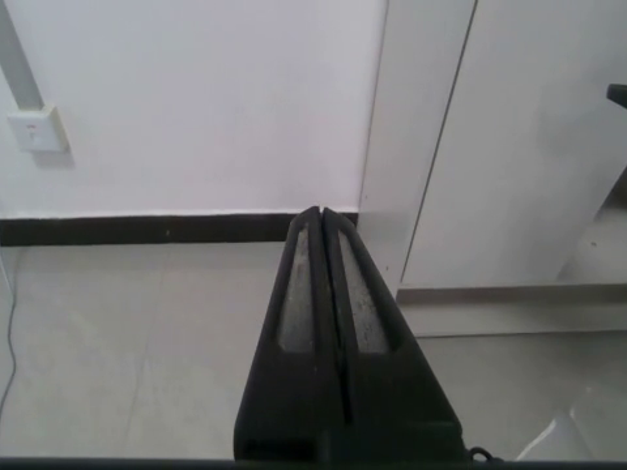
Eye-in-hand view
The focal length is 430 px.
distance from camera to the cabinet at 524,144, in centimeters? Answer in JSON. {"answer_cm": 40.6}
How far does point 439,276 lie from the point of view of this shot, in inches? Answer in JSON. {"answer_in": 20.3}
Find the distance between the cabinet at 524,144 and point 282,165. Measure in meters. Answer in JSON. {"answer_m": 0.331}
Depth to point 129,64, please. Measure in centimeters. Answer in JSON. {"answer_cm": 51.6}
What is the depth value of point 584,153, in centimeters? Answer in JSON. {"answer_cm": 42.2}
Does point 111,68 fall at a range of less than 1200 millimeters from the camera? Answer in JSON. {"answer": true}
